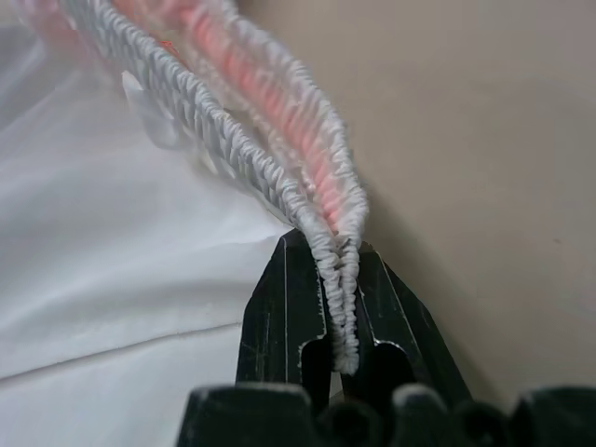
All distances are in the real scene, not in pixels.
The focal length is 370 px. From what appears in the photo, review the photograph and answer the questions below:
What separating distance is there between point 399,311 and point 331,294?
12mm

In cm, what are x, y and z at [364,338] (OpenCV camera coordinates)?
(1.2, 1.9, 6.1)

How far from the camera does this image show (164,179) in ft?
0.45

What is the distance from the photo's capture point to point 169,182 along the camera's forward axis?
0.14 meters

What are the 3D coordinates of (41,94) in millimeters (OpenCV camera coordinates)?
(-121, -62, 174)

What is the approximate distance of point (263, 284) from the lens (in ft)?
0.22

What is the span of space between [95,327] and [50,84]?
0.420ft

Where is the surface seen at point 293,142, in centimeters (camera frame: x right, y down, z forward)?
(0.0, -2.1, 9.5)

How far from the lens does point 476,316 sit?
111 mm

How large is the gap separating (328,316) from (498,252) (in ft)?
0.27

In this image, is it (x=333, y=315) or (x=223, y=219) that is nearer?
(x=333, y=315)

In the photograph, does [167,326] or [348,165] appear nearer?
[348,165]

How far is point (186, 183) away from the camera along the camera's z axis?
13.2cm

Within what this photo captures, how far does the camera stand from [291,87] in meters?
0.09

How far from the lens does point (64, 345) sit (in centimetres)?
11.5

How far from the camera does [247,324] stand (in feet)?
0.20

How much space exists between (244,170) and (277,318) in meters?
0.04

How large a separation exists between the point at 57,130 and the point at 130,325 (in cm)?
10.5

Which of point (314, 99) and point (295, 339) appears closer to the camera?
point (295, 339)

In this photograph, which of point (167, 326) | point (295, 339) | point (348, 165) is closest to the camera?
point (295, 339)

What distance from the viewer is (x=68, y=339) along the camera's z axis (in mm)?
115

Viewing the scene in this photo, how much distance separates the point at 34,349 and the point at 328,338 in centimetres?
10.6

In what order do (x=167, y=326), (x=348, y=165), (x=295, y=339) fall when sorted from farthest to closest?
(x=167, y=326)
(x=348, y=165)
(x=295, y=339)
